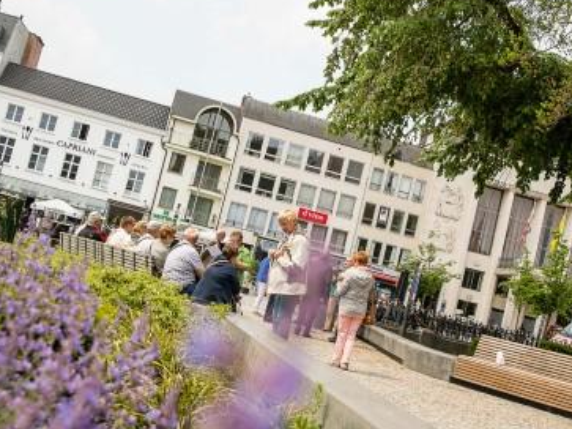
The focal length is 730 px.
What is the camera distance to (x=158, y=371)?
4.72 metres

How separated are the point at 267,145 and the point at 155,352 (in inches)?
2353

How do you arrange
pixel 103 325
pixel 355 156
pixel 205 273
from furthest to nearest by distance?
pixel 355 156, pixel 205 273, pixel 103 325

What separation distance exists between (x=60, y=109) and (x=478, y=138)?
4681 centimetres

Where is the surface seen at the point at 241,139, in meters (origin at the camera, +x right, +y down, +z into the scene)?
(-3.65, -6.30, 61.99)

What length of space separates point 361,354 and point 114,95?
174 ft

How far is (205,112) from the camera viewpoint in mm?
61806

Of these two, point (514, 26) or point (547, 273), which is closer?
point (514, 26)

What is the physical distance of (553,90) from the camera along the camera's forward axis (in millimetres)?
14476

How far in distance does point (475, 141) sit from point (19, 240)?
15.6 meters

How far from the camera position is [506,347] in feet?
43.5

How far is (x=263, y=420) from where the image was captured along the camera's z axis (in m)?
3.82

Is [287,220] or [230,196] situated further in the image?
[230,196]

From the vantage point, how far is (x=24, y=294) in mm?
3260

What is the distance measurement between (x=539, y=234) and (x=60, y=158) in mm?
37616

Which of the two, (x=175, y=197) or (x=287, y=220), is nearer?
(x=287, y=220)

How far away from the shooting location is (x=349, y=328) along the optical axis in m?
10.5

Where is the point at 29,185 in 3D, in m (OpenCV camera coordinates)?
(-19.71, -2.26, 57.95)

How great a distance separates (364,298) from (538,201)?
4878 centimetres

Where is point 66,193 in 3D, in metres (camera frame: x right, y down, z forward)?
(-17.01, -1.68, 58.50)

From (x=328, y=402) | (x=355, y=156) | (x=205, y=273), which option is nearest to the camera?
(x=328, y=402)

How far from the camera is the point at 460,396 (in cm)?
1095

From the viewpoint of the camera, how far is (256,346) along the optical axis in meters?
5.61
